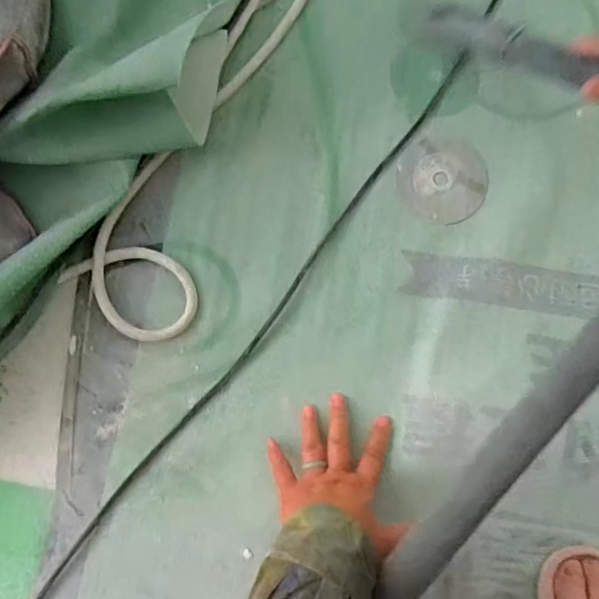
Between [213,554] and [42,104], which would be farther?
[213,554]

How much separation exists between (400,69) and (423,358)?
33.2 centimetres

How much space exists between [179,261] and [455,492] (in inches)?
13.98

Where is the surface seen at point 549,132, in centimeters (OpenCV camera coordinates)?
(28.1, -18.7, 62.6)

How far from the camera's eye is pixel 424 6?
64.5 centimetres

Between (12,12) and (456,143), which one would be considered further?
(456,143)

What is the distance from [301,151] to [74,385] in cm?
35.5

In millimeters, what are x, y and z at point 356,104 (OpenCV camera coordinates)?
(65, -223, 637)

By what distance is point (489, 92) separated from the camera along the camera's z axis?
2.128 feet

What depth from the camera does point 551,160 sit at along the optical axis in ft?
2.04

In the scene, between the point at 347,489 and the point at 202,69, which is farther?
the point at 202,69

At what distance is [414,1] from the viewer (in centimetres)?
64.8

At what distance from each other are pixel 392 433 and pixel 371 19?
1.537ft

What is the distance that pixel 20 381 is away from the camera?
0.59m

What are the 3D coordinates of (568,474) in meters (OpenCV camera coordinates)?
(0.269, 0.175, 0.557)

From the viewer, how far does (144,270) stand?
59.8cm

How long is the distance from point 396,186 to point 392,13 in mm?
209

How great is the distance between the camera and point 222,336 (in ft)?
1.94

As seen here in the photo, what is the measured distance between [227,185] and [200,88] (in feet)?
0.34

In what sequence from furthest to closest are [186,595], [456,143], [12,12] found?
[456,143], [186,595], [12,12]

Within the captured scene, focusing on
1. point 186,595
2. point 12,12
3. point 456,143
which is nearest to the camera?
point 12,12

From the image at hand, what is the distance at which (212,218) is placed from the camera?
0.61m

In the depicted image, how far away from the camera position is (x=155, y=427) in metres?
0.58
